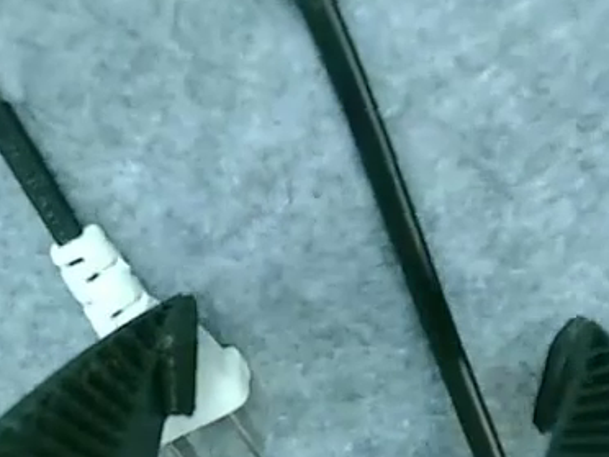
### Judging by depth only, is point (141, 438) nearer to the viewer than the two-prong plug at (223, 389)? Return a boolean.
True

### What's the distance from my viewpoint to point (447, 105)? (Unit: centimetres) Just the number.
11.4

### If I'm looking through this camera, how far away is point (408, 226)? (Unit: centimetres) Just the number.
12.0

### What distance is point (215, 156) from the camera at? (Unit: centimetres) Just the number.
11.6

